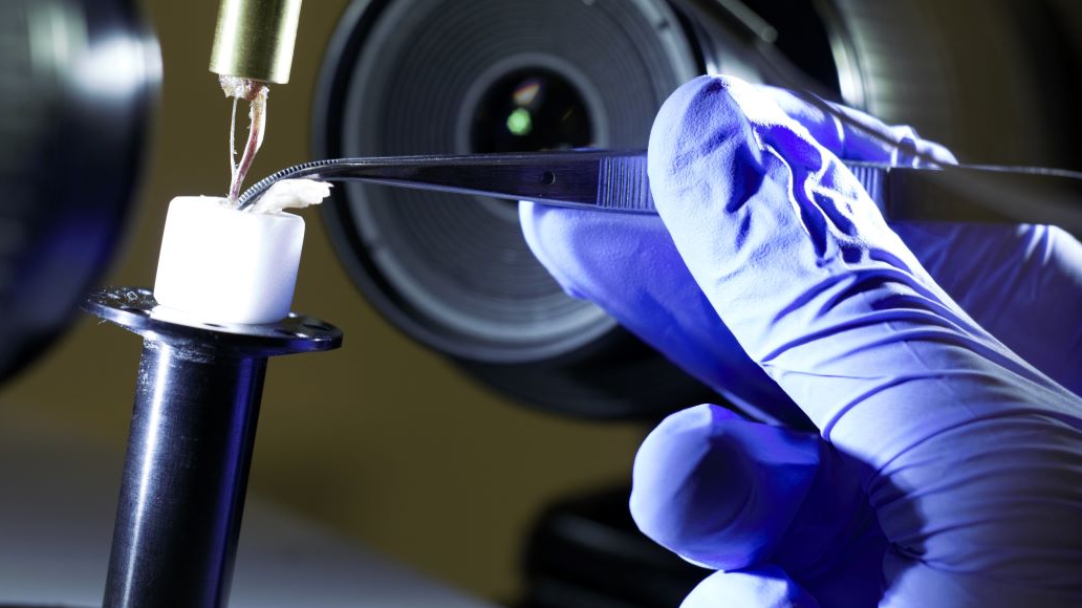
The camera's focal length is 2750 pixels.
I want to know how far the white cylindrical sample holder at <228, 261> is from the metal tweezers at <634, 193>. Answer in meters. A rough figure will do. 0.06 m
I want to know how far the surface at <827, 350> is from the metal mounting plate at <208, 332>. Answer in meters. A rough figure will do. 0.09 m
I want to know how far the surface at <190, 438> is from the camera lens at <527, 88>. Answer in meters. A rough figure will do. 0.10 m
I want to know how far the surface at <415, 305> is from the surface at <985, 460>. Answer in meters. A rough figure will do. 0.11 m
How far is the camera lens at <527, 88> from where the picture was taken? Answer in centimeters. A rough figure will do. 44 cm
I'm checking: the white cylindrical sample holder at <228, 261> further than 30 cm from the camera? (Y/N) Y
